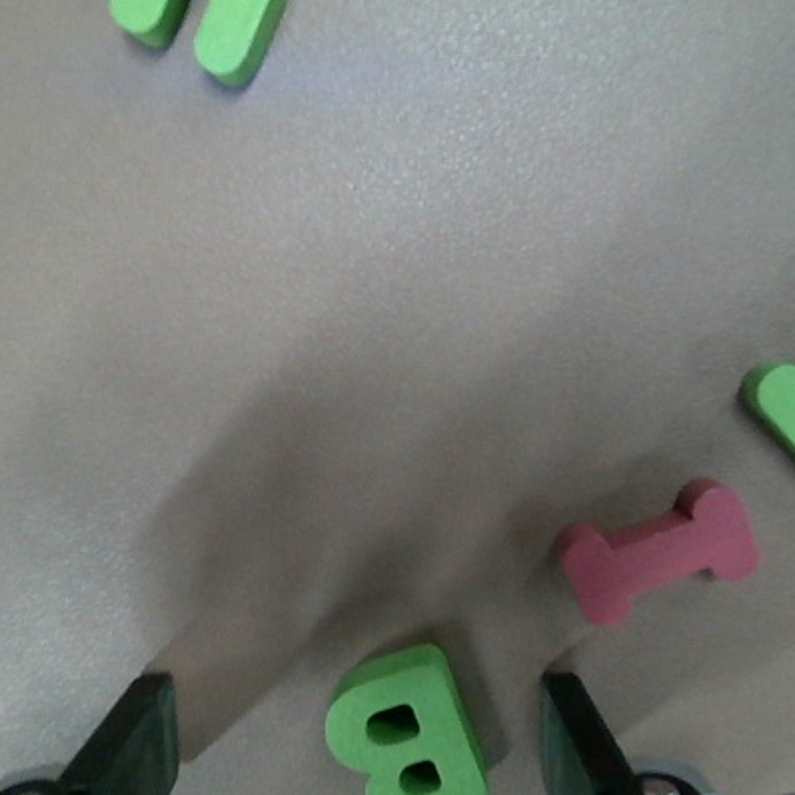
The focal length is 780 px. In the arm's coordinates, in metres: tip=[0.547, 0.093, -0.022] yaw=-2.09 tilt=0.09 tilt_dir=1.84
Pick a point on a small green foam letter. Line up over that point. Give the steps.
Small green foam letter: at (398, 726)
Where the gripper would land: (358, 700)
Offset right in the image ≈ 0.010 m
Offset up in the image ≈ 0.005 m, after correcting for the viewing angle (in raw pixels, the point is below the landing spot)
Image right, in the arm's axes = (cos(yaw), sin(yaw)) = (cos(-2.09), sin(-2.09)) = (-0.496, -0.868)
Image up, in the arm's axes = (-sin(yaw), cos(yaw)) = (0.868, -0.496)
Move = offset right × image right + offset up × image up = 0.010 × (-0.496, -0.868) + 0.005 × (0.868, -0.496) = (-0.001, -0.011) m
New position = tip + move = (0.547, 0.093) + (-0.001, -0.011) = (0.546, 0.082) m
Distance to move = √((-0.001)² + (-0.011)²) = 0.011 m
Lined up to begin with (within 0.02 m)? 0.011 < 0.02, so yes
